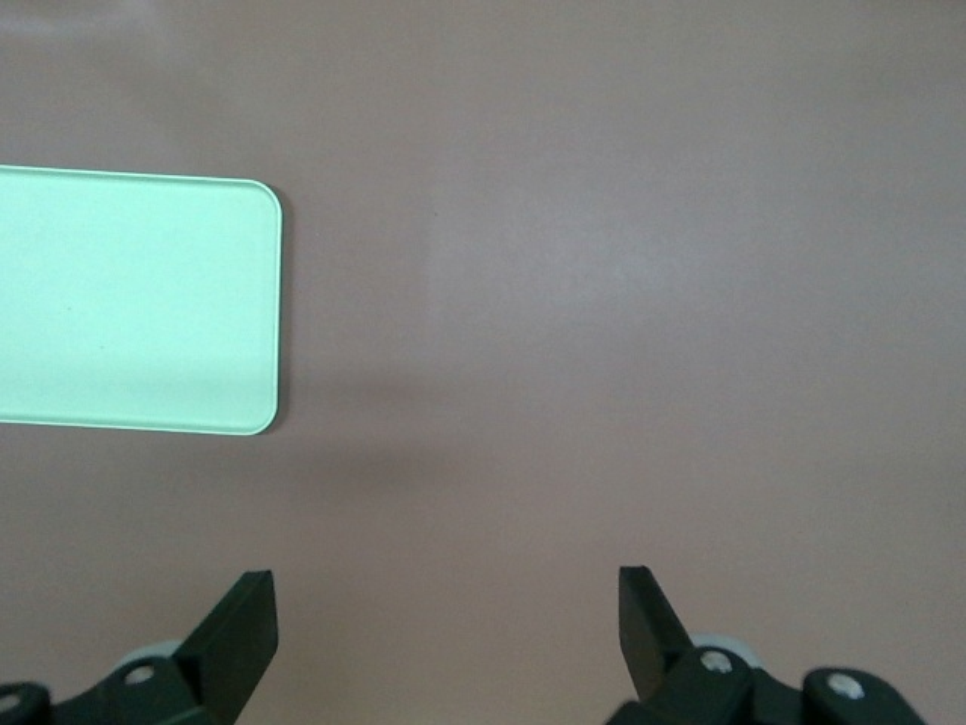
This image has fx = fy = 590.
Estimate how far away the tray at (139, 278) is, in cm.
62.3
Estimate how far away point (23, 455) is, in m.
0.63
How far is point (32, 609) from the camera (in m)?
0.65
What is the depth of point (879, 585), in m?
0.64
